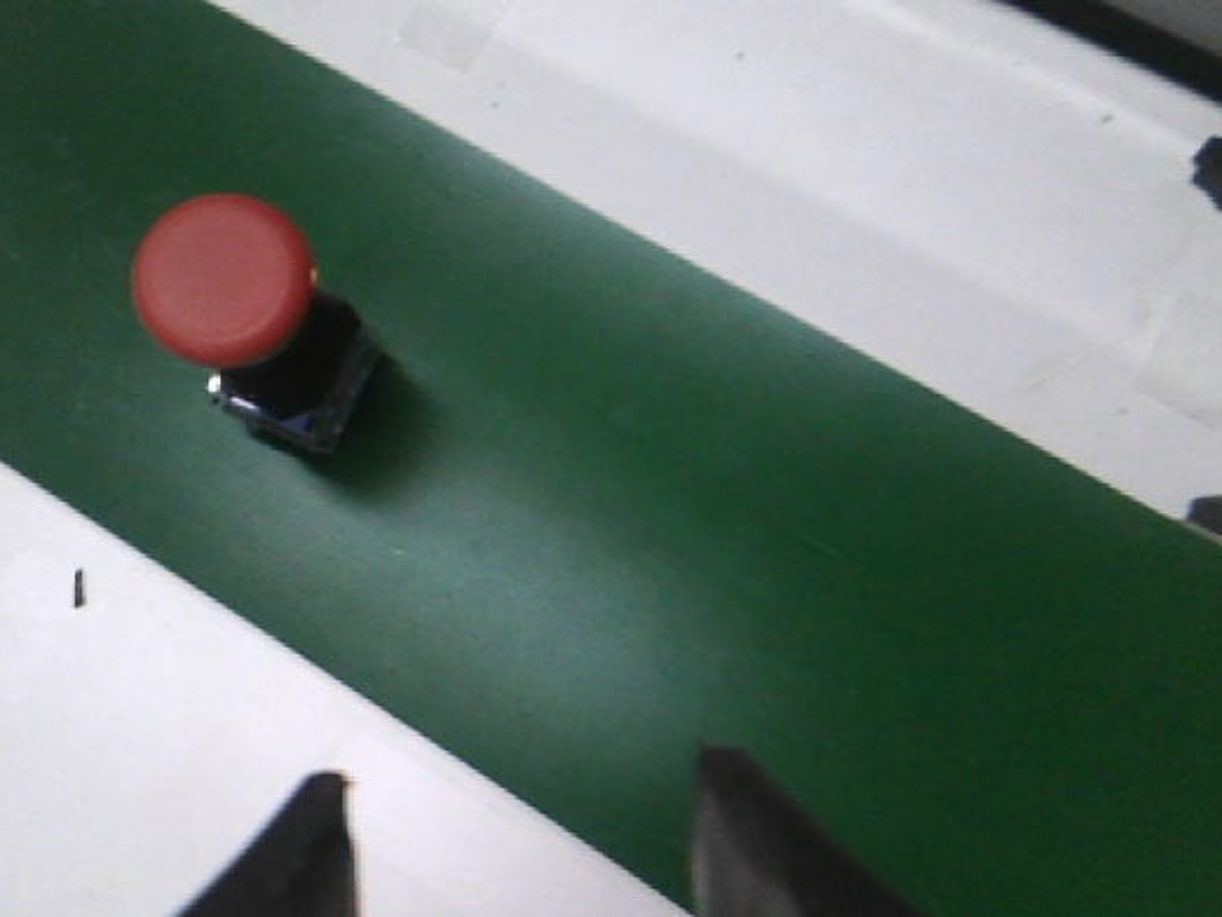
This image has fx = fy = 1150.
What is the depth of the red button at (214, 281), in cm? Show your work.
True size ≈ 3.6 cm
Edge pixels: (134, 281), (313, 281)
Size in pixels = 313 - 134 = 179 px
Distance = focal length * true size / size in pixels = 1150 * 3.6 / 179 = 23.1 cm
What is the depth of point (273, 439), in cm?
31.0
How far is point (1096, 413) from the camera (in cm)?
36.6
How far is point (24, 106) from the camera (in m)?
0.340
